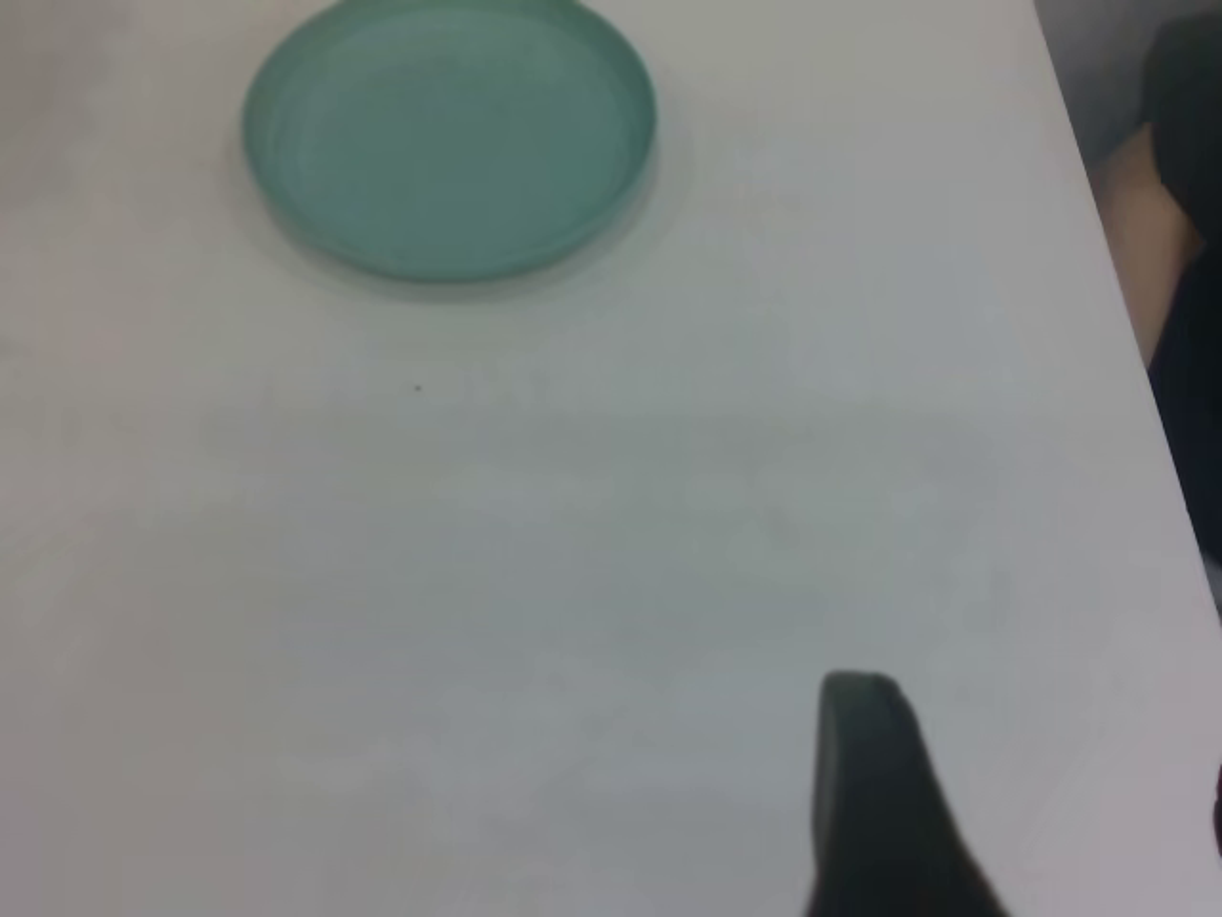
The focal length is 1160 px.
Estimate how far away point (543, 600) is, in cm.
46.6
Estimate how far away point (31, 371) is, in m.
0.516
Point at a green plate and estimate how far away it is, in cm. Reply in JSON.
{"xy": [434, 138], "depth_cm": 58.8}
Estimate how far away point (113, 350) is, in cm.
52.3
